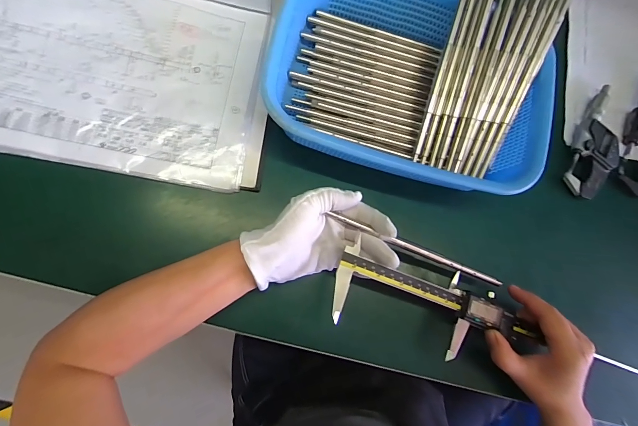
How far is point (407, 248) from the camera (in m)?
0.328
